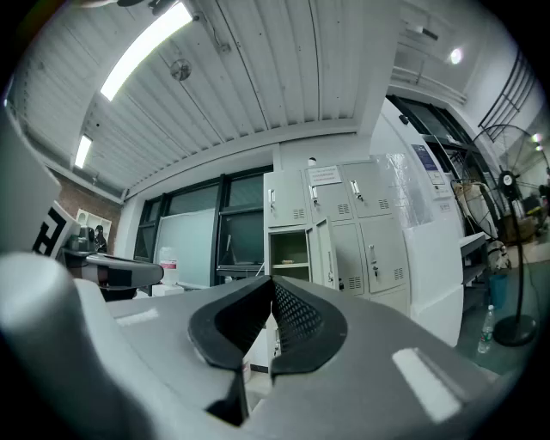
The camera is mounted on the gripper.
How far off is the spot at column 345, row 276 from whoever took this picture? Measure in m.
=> 0.654
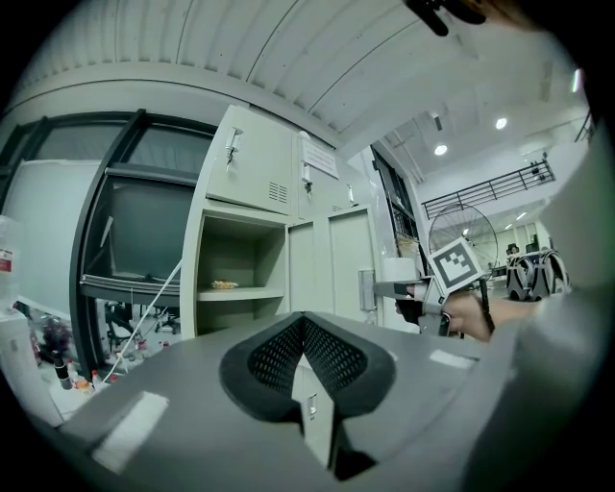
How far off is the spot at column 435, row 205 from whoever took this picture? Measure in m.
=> 4.668
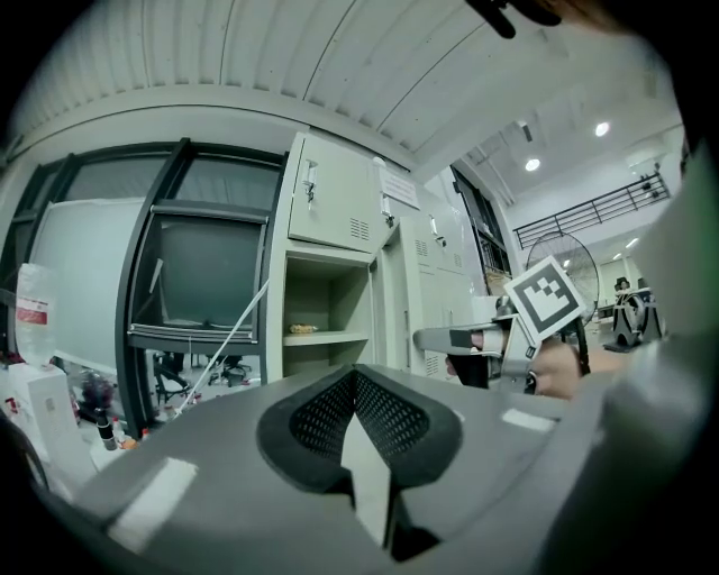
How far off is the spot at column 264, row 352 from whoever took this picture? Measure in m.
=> 0.882
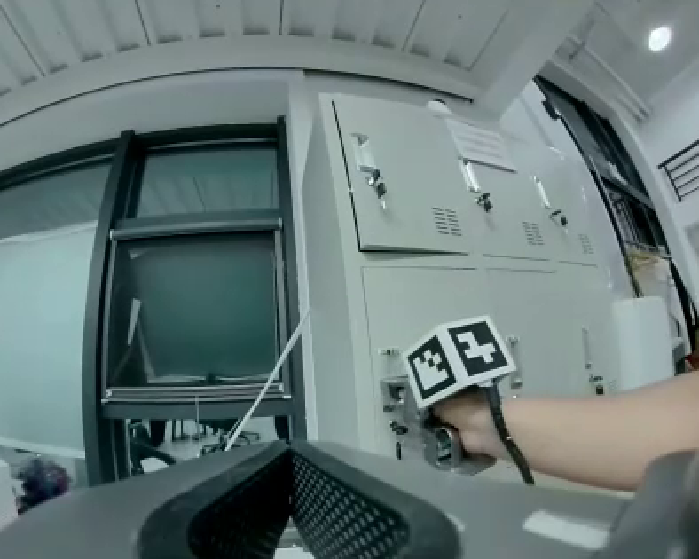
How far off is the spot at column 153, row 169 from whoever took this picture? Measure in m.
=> 1.315
